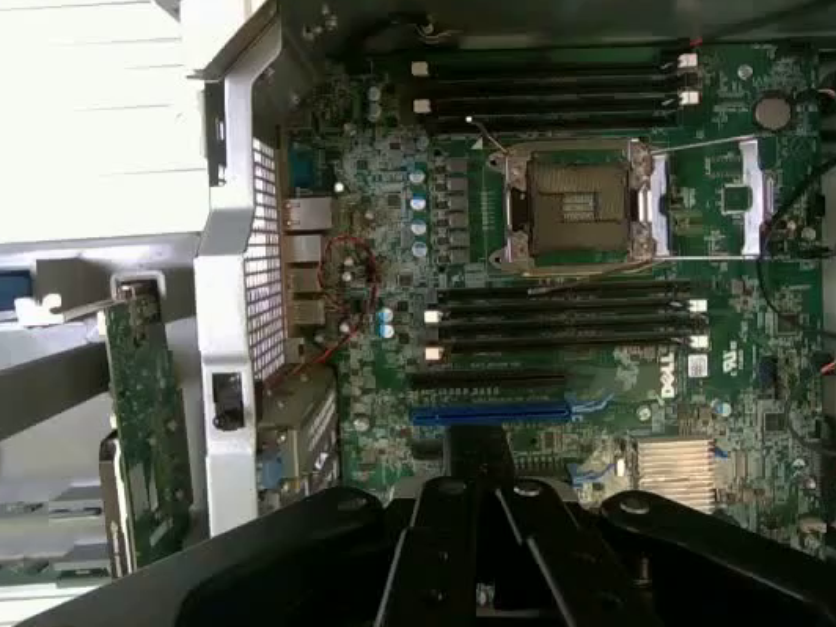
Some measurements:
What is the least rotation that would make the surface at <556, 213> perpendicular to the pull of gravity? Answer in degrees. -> about 5 degrees
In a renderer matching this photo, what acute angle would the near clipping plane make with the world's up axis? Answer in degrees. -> about 85 degrees
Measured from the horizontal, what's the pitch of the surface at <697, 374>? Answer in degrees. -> about 4 degrees
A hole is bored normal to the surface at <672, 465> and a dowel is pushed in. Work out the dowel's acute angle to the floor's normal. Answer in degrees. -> about 3 degrees
